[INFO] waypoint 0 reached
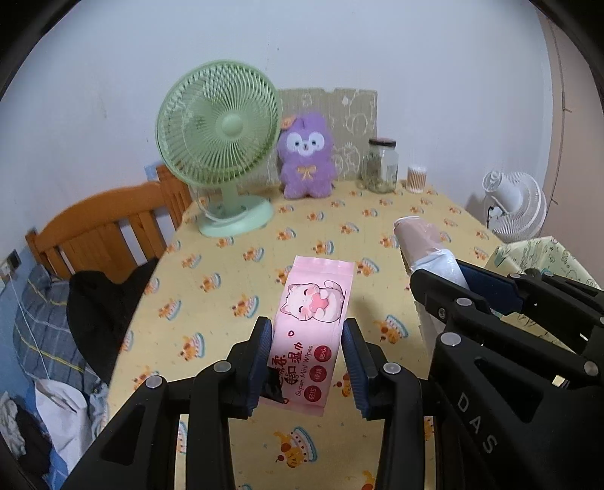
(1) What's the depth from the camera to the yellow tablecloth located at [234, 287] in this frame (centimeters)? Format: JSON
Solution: {"result_cm": 32.1}
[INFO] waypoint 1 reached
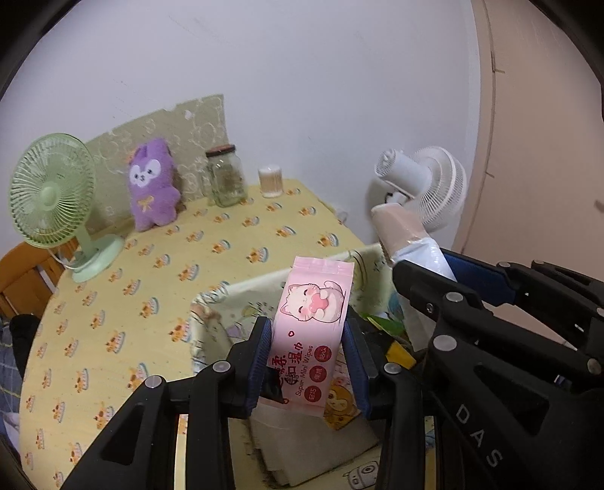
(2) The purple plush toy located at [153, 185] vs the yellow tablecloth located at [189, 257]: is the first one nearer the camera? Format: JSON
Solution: {"result": false}
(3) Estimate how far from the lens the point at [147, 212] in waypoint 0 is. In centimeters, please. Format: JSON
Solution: {"result_cm": 57.6}
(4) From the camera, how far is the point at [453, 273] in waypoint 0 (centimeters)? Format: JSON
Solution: {"result_cm": 11.3}
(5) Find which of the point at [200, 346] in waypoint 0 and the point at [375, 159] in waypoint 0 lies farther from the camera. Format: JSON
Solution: {"result": "point at [375, 159] in waypoint 0"}
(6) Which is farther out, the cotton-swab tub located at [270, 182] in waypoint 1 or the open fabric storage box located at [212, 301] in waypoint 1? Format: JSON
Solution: {"result": "cotton-swab tub"}
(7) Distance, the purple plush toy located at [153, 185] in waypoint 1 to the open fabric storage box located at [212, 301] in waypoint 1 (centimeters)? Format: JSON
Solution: {"result_cm": 43.8}
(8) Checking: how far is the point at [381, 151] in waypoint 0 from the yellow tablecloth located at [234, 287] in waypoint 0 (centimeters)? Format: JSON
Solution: {"result_cm": 45.8}
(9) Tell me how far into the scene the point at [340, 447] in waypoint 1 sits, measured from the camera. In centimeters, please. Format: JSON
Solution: {"result_cm": 11.5}
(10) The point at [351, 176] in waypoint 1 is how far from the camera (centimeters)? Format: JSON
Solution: {"result_cm": 71.7}
